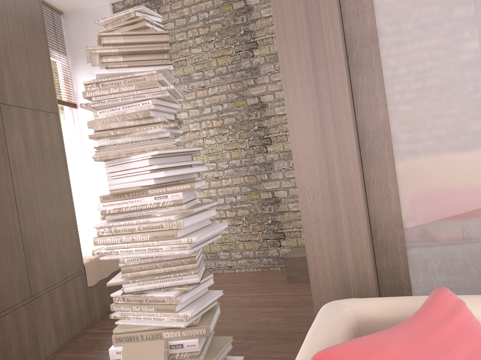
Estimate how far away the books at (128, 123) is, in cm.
234.4
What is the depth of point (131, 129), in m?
2.333
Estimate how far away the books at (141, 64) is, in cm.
232.5
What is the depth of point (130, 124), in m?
2.337
